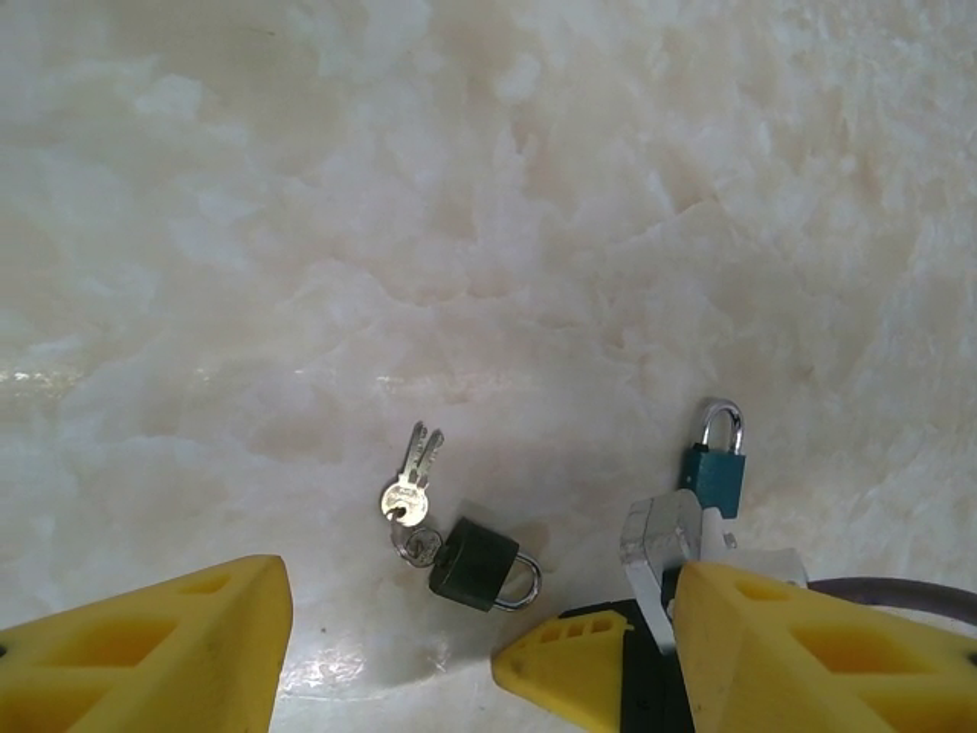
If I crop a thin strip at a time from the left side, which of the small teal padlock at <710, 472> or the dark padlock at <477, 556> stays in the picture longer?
The small teal padlock.
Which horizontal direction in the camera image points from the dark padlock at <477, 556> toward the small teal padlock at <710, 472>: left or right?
Right.
